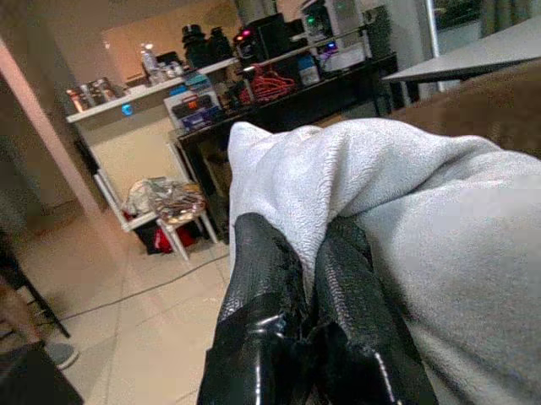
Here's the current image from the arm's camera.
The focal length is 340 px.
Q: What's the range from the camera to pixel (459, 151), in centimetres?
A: Roughly 9.6 cm
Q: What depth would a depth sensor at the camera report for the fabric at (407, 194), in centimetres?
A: Roughly 9.1 cm
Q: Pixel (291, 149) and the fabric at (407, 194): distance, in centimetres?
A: Roughly 3.4 cm
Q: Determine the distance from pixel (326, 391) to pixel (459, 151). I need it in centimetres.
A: Roughly 7.3 cm
